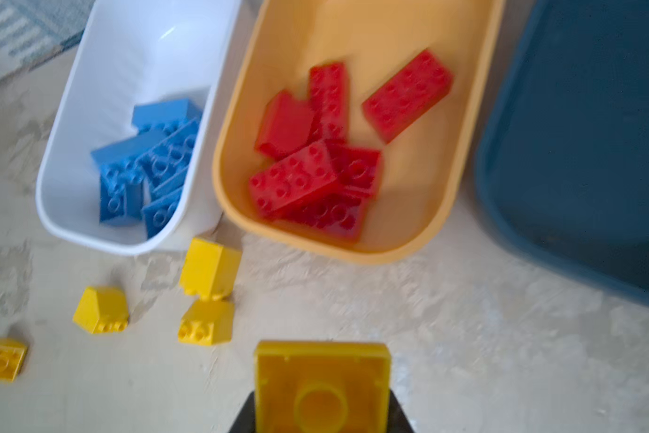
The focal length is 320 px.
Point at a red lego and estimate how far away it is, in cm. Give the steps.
Pixel: (418, 86)
Edges: (392, 77), (423, 114)
Size in the image = sqrt((423 - 392)**2 + (114 - 77)**2) = 48 px
Physical size ~ 3.5 cm
Depth = focal length * physical size / size in the image = 320 * 3.5 / 48 = 23.3 cm
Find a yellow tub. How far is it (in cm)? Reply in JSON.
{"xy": [362, 12], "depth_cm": 28.3}
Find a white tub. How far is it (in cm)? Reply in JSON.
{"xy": [171, 20], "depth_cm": 33.3}
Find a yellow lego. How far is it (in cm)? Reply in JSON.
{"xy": [102, 311], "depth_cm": 27.9}
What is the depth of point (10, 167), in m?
0.397
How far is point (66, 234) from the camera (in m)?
0.255
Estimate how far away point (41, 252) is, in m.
0.354
